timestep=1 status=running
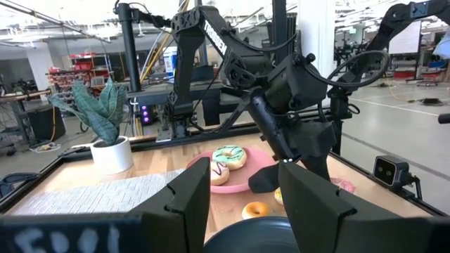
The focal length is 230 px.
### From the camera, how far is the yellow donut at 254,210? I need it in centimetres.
It's 36 centimeters away.

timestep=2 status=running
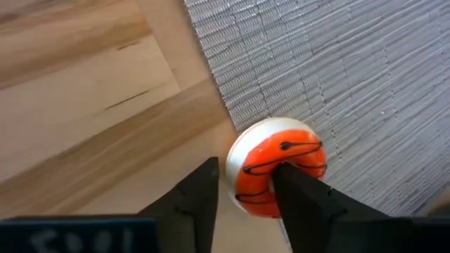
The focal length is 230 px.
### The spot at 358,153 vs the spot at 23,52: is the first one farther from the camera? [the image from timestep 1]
nope

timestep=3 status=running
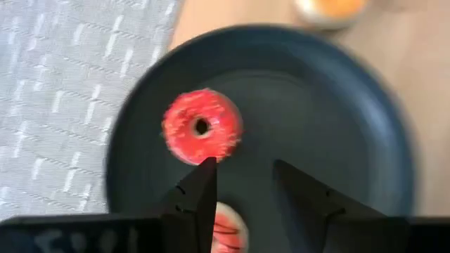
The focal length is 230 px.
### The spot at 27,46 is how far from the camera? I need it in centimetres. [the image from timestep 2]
Its depth is about 8 centimeters.

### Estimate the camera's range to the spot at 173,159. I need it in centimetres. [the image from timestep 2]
Looks like 11 centimeters.

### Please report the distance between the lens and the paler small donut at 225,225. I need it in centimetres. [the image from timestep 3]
Estimated at 16 centimeters.

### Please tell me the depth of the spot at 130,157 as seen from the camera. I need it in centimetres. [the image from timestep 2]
10 centimeters, roughly.

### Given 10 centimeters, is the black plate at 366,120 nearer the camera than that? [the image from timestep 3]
nope

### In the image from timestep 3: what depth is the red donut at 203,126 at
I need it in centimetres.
Depth: 17 centimeters.

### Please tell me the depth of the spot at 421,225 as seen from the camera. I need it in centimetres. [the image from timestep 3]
Maybe 4 centimeters.

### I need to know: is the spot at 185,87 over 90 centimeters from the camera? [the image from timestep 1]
nope

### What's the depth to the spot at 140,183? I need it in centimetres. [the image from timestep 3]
Depth: 18 centimeters.

